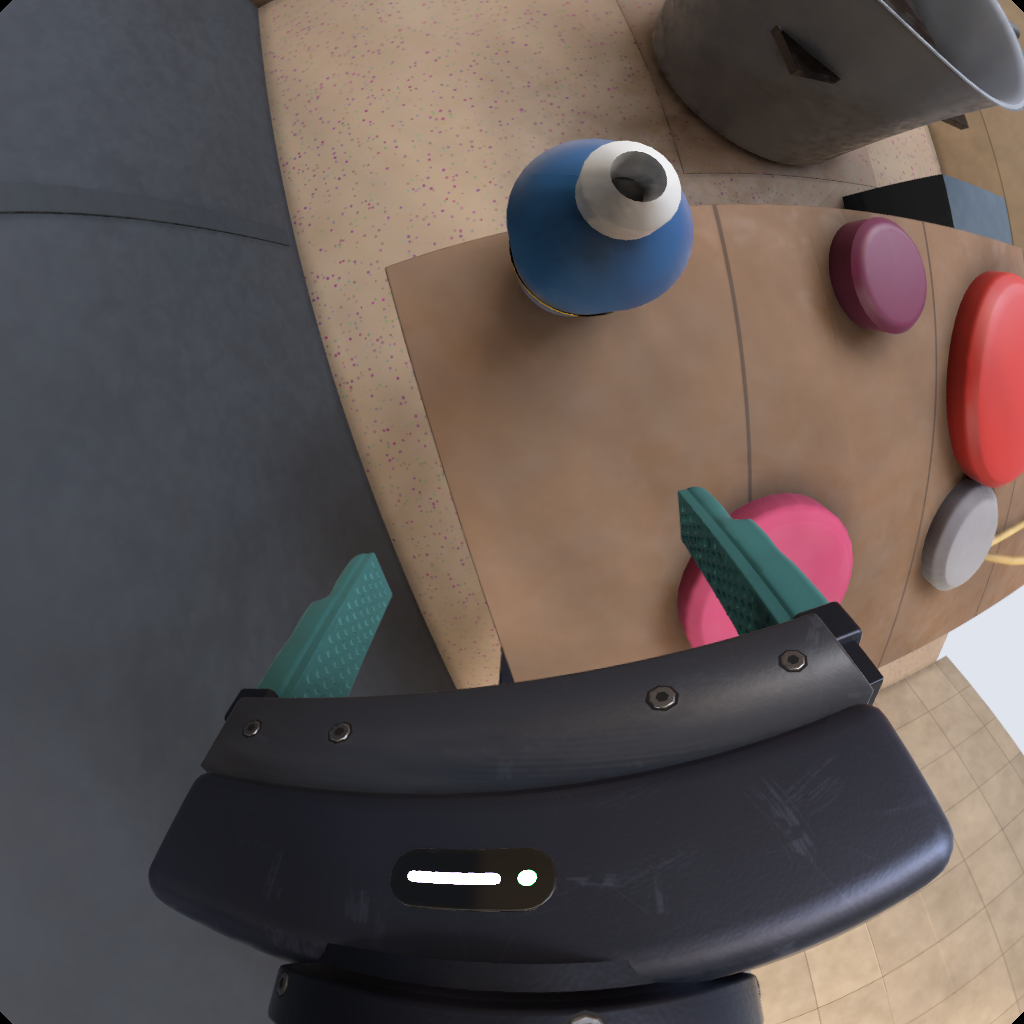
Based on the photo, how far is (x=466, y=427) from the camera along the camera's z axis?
1.049ft

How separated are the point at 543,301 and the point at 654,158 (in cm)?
12.7

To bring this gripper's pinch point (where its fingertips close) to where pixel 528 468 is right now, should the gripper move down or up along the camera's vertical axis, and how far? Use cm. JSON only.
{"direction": "up", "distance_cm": 4.6}

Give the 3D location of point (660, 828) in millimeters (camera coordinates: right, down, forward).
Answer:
(16, 34, 36)

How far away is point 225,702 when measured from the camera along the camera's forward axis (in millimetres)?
504

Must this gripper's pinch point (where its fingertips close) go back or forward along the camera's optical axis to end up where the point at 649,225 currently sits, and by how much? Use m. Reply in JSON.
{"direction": "back", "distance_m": 0.054}

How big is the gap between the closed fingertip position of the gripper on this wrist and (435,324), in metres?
0.209

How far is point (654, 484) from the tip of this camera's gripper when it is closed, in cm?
21.5

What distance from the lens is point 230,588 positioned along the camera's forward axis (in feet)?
1.919

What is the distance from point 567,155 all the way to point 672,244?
0.051m

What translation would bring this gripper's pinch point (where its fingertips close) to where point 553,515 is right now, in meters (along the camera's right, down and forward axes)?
(0.029, -0.010, 0.196)

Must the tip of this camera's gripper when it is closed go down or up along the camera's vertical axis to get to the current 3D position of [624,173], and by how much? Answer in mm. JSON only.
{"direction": "up", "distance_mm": 114}

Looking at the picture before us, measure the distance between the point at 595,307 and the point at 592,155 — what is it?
67 millimetres

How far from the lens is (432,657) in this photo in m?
1.393

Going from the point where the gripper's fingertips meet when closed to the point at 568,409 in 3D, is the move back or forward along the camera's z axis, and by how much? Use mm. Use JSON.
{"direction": "forward", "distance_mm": 159}

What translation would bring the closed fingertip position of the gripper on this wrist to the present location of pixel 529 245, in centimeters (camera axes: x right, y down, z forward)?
(0.1, -11.1, -1.3)

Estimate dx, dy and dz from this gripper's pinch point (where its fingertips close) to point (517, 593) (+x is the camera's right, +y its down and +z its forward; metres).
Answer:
(0.000, 0.061, 0.229)

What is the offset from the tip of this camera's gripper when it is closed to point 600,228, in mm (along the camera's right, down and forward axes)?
(22, -98, -43)

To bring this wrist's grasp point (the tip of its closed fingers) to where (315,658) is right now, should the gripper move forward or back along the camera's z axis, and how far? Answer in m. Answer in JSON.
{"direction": "back", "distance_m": 0.049}

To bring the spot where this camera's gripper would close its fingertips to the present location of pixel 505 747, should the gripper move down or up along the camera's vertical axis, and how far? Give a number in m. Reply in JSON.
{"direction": "down", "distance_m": 0.020}
